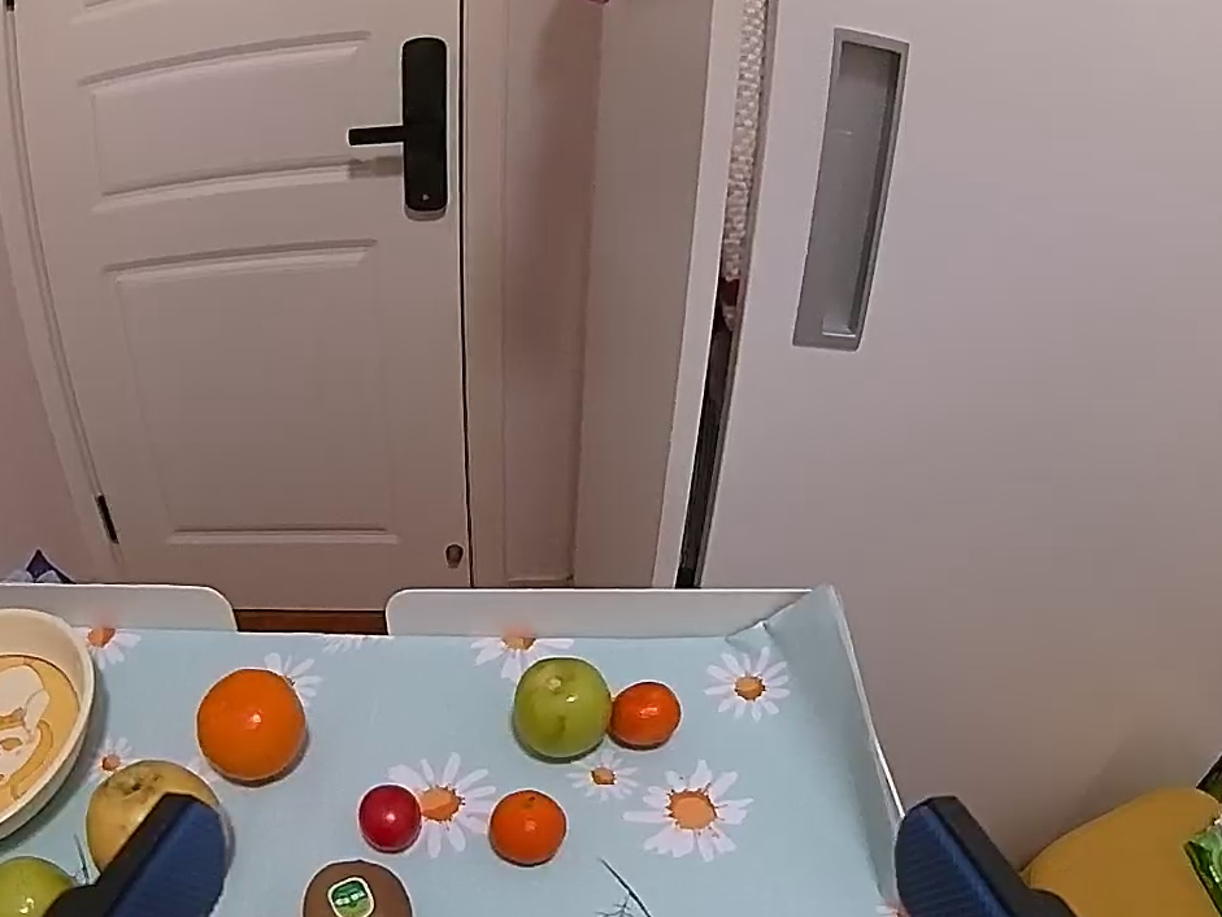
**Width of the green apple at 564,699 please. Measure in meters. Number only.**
0.051

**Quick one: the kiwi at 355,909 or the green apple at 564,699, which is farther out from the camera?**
green apple

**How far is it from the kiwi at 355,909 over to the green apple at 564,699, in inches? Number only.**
6.0

